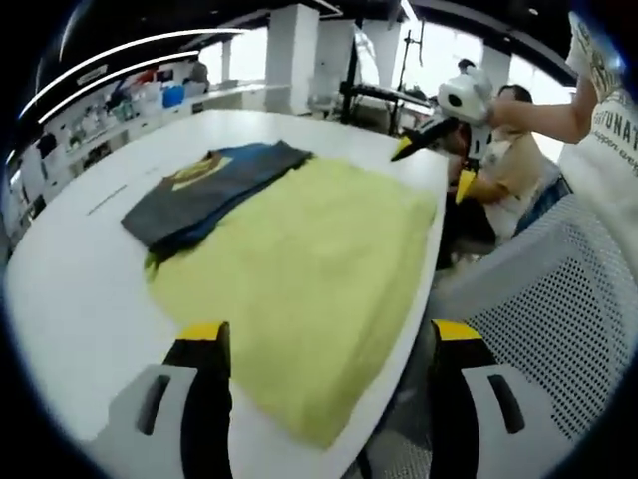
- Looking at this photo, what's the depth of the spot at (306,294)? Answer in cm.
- 17.2 cm
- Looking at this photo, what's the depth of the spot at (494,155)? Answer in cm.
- 65.2 cm
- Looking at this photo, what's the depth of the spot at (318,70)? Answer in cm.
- 371.7 cm
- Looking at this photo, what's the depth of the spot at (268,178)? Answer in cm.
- 30.6 cm
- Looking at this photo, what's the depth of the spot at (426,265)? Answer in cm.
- 21.0 cm
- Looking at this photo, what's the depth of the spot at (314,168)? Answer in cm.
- 35.0 cm
